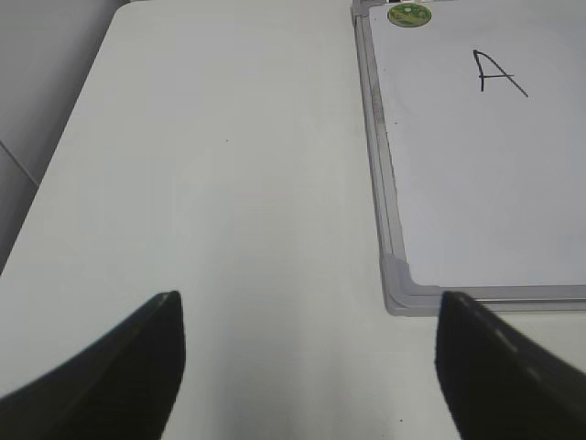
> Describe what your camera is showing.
A grey-framed whiteboard with a dark handwritten letter A and a green oval object at its top lies on a plain white surface, with two dark gripper fingertips in the foreground.
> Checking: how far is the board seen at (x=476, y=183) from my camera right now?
42.3 cm
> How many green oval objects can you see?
Just one
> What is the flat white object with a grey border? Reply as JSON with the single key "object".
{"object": "whiteboard"}
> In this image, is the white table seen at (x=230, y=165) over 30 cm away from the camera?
yes
